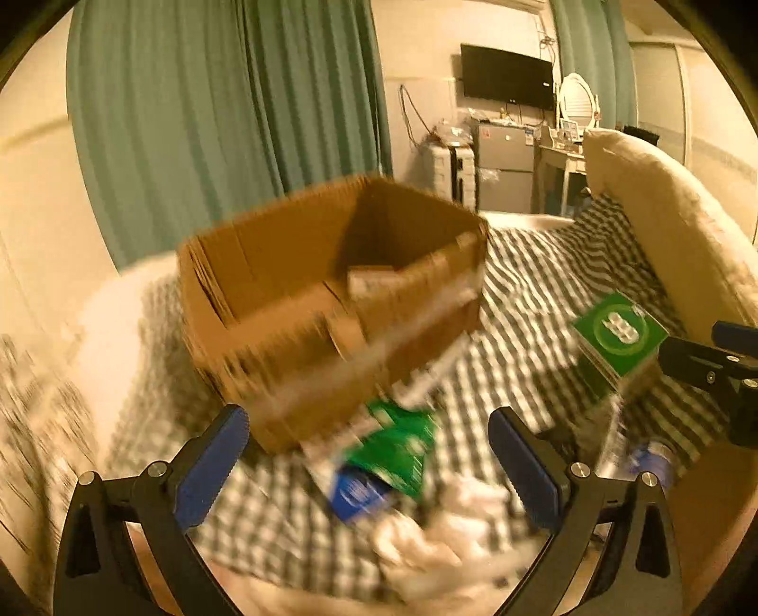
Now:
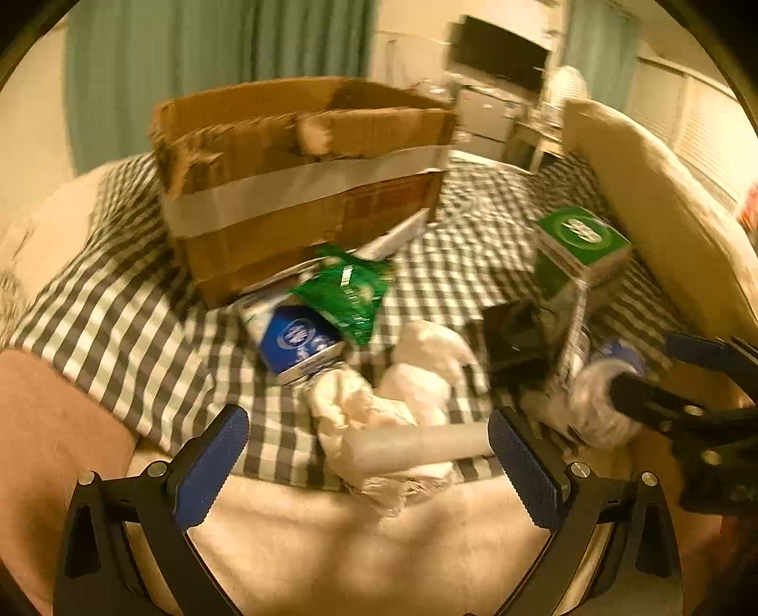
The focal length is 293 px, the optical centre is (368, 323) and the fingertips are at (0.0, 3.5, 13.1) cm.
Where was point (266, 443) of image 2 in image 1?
[341, 573]
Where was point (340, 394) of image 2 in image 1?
[397, 538]
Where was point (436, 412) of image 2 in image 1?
[474, 547]
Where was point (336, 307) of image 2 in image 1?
[388, 467]
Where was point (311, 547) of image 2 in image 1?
out of view
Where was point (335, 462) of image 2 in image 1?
[395, 585]
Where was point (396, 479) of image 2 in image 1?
[441, 599]
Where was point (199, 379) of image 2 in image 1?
[279, 524]
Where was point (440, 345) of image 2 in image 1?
[478, 500]
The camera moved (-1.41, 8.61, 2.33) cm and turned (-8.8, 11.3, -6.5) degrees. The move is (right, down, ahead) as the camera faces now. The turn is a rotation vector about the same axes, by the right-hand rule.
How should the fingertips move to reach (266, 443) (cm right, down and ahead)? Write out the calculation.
Same point in image 1: (341, 573)
Lens distortion: too large to triangulate
Depth by eye ≈ 14.9 cm
Right of the camera ≈ -5.8 cm
Down from the camera ≈ 6.8 cm
From the fingertips = (right, down, depth) - fingertips = (-5.8, 6.8, 14.9) - (0.0, 3.5, 13.1) = (-5.8, 3.3, 1.8) cm
Between the fingers? no
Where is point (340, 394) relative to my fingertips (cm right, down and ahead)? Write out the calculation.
Same point in image 1: (397, 538)
Lens distortion: too large to triangulate
Depth by eye ≈ 16.4 cm
Right of the camera = (x - centre x) · depth / focal length = (340 - 368) · 16.4 / 293 = -1.6 cm
Down from the camera = (y - centre y) · depth / focal length = (394 - 323) · 16.4 / 293 = 4.0 cm
From the fingertips = (right, down, depth) - fingertips = (-1.6, 4.0, 16.4) - (0.0, 3.5, 13.1) = (-1.6, 0.5, 3.3) cm
Between the fingers? no
